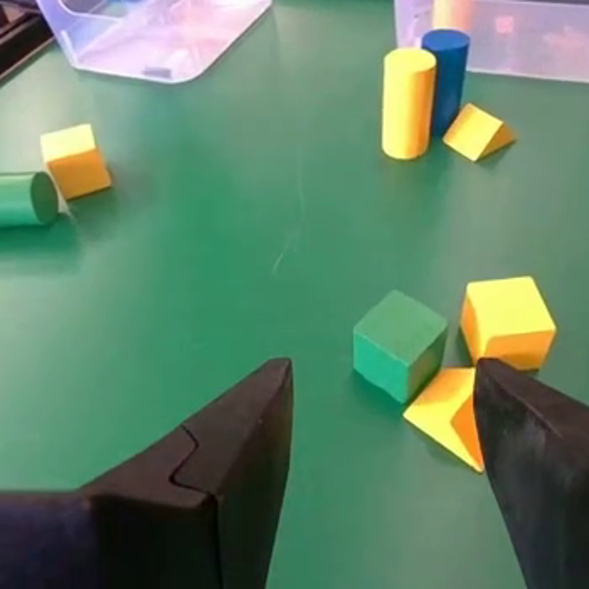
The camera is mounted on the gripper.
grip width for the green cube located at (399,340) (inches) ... 1.6
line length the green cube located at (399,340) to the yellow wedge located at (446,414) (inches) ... 1.4
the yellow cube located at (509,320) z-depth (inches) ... 8.9
